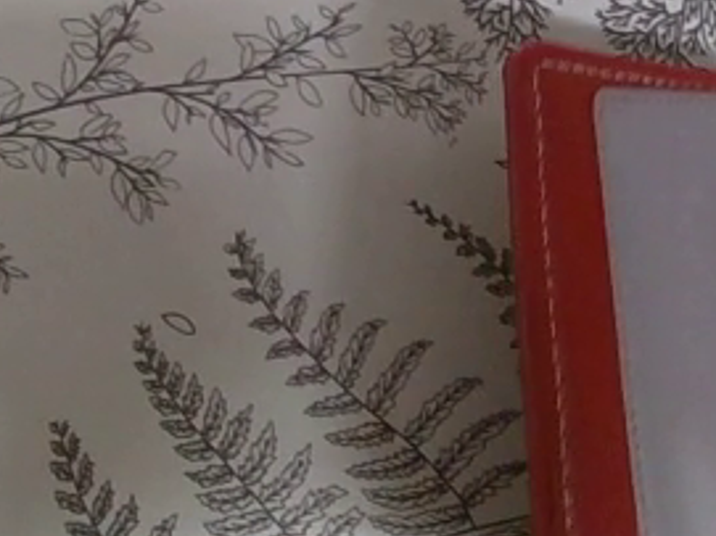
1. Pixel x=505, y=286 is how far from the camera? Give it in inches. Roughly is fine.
7 in
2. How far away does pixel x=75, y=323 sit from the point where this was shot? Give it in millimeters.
147 mm
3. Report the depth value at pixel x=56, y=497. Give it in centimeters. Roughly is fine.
15 cm
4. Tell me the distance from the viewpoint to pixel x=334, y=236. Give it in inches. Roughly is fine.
6 in
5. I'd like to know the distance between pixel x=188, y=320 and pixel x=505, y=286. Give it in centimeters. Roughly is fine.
5 cm
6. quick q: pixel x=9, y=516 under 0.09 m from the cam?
no
